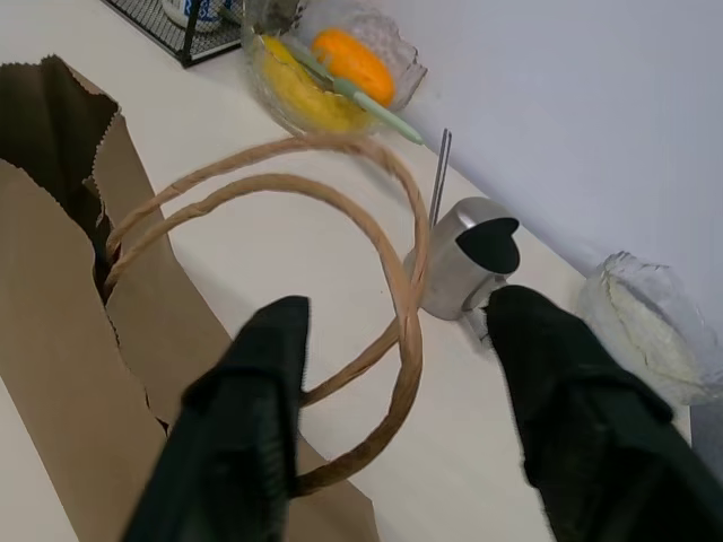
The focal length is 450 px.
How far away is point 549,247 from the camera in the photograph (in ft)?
1.98

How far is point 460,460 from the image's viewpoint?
0.32m

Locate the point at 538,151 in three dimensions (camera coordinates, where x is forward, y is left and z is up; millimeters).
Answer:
(550, -224, 148)

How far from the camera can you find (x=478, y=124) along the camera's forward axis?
1.842 ft

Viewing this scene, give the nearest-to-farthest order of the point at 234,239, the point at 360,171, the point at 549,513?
the point at 549,513
the point at 234,239
the point at 360,171

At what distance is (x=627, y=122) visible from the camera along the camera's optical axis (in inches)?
19.38

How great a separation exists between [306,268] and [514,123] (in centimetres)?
34.7

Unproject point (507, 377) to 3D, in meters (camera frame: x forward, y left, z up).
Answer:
(0.089, -0.030, -0.022)

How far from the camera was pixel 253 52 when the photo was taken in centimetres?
46.0

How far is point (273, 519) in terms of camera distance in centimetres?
7.2

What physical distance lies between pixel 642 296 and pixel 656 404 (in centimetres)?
57.3

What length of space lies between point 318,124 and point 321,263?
0.530 ft

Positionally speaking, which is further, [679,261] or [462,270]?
[679,261]

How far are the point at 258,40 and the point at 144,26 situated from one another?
0.11 m

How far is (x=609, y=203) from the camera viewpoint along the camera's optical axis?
1.778ft

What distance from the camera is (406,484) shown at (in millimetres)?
292

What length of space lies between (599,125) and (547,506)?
53.6 cm

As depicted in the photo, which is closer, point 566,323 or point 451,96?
point 566,323

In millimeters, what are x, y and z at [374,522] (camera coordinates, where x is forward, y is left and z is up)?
(267, -10, -153)

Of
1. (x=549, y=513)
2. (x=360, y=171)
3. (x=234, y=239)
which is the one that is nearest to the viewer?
(x=549, y=513)

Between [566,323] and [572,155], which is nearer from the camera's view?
[566,323]

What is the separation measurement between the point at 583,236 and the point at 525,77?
0.21 metres

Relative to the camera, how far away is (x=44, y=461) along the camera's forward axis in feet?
0.69
